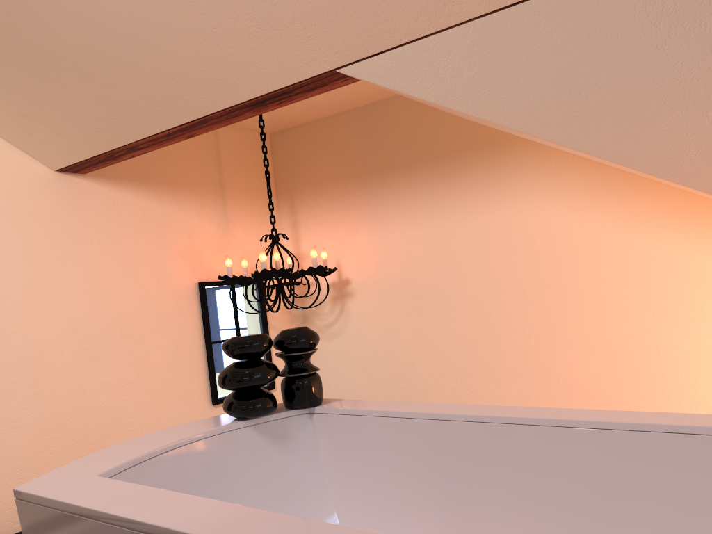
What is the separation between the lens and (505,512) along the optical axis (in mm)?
1293

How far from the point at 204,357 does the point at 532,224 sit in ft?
5.69

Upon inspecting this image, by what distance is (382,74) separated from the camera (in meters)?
1.67

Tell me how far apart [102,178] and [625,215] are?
89.6 inches

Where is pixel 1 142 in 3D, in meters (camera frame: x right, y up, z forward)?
(-1.41, 0.59, 2.44)

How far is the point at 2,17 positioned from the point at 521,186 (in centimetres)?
207

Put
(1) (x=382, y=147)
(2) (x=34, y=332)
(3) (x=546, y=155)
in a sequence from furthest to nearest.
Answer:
(1) (x=382, y=147) > (3) (x=546, y=155) > (2) (x=34, y=332)

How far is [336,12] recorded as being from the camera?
5.08 ft

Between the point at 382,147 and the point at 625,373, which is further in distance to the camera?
the point at 382,147

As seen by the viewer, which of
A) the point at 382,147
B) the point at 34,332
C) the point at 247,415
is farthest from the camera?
the point at 382,147

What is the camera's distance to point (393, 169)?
3.20 m

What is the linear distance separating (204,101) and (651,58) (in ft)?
4.24

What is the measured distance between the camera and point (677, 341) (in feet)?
8.07

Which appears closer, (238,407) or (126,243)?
(238,407)

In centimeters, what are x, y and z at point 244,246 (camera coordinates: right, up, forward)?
(-62, 25, 344)

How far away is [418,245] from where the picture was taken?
313cm

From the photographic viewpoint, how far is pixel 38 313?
2.49m

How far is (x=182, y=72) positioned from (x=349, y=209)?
160 centimetres

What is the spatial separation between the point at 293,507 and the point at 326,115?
95.7 inches

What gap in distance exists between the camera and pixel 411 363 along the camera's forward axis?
3.21 meters

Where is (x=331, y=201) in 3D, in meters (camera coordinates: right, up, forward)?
(-0.14, 0.50, 3.44)

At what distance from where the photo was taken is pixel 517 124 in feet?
5.25

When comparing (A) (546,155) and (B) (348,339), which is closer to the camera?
(A) (546,155)
